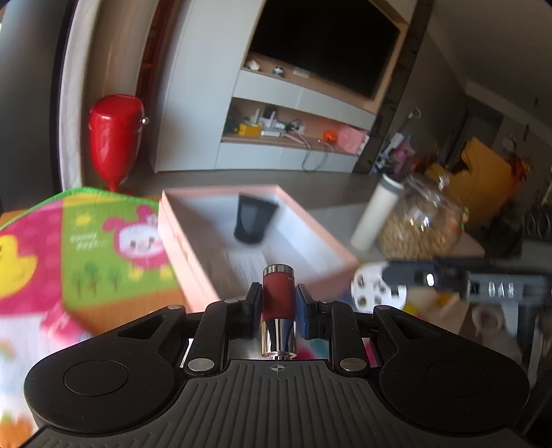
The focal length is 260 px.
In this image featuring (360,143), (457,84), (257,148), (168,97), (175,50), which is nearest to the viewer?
(175,50)

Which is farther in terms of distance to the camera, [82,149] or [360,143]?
[360,143]

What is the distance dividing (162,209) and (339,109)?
2.271 meters

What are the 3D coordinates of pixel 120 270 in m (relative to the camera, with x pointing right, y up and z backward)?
(-0.189, -0.053, -0.269)

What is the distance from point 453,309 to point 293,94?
182.5 cm

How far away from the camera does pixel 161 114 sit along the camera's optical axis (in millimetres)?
1368

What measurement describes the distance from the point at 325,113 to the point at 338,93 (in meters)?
0.334

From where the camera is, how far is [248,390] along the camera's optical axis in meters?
0.052

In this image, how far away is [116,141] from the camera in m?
0.885

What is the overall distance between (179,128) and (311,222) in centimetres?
143.7

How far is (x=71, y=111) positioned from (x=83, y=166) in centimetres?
28.6

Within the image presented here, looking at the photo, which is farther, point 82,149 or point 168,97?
point 168,97

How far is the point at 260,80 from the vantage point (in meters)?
1.585

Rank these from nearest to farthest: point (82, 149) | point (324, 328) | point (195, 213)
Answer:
1. point (324, 328)
2. point (195, 213)
3. point (82, 149)

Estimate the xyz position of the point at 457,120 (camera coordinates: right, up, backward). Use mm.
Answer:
(3887, 2308, -4194)

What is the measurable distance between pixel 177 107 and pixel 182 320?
1.629 metres

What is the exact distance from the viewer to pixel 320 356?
0.862 feet

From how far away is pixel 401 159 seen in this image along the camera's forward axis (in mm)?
3515

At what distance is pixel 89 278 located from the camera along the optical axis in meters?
0.241

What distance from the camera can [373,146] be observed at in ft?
9.430

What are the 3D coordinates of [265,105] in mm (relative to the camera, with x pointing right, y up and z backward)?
(-95, 1053, -2069)

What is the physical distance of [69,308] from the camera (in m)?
0.199

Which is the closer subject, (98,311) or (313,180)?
(98,311)
